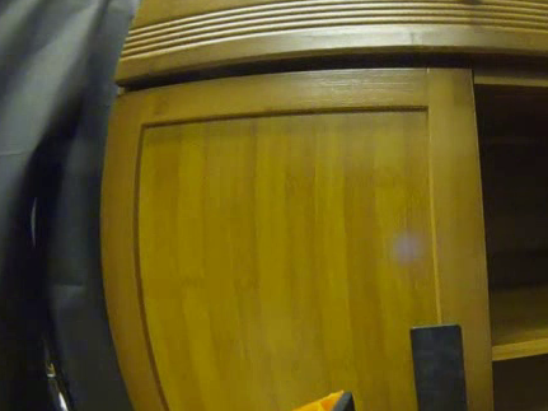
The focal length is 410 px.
Prompt: So how far away from us is pixel 251,159 in this picture?
A. 7.2 in
B. 15.0 in
C. 10.4 in
D. 5.0 in
Response: C

Prompt: how far apart pixel 321,364 and pixel 251,159
A. 15.5 in
B. 6.0 in
C. 24.8 in
D. 9.6 in
Response: B

Prompt: What's the camera's distance to pixel 341,209?
A. 9.7 in
B. 16.6 in
C. 28.4 in
D. 5.7 in
Response: A

Prompt: Pixel 321,364 is how far from the camera?
A. 5.1 in
B. 9.4 in
C. 17.6 in
D. 2.7 in
Response: B

